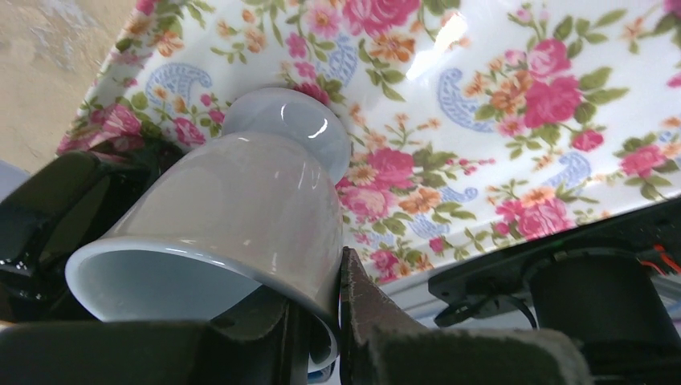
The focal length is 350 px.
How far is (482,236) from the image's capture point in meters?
0.215

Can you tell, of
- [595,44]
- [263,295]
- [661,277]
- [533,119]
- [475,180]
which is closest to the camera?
[263,295]

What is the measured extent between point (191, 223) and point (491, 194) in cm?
16.2

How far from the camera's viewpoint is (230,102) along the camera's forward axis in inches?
6.69

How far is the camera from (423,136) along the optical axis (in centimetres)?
17.0

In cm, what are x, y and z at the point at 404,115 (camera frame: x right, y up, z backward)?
(2.8, 3.8, -16.3)

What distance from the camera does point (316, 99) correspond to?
6.09 inches

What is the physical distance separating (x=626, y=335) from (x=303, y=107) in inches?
7.42

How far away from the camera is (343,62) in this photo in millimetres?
147

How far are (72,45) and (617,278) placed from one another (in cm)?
30.1

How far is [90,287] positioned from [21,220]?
2.8 centimetres

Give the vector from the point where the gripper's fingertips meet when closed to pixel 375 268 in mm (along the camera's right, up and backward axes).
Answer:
(31, -31, -115)

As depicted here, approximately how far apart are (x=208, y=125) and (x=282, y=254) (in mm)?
118

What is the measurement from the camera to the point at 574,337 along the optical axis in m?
0.180

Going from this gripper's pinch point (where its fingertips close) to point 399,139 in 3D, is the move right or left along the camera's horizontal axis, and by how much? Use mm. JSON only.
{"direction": "right", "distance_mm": 35}

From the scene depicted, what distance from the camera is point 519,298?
0.860 ft

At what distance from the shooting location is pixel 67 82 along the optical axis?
181mm

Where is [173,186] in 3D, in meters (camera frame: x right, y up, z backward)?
(-0.051, 0.003, -0.101)

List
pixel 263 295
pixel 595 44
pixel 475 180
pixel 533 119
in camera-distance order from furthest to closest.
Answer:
pixel 475 180 > pixel 533 119 > pixel 595 44 > pixel 263 295

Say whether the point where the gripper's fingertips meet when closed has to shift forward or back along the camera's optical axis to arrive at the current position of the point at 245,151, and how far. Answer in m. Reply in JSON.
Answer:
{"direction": "back", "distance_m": 0.031}

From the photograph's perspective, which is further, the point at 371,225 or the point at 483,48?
the point at 371,225

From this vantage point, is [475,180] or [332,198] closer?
[332,198]

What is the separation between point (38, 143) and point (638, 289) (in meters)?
0.364

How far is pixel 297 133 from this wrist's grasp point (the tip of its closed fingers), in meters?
0.055

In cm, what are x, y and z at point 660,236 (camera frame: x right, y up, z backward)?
(17.6, -2.3, -19.1)

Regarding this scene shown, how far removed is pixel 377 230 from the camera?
234 millimetres
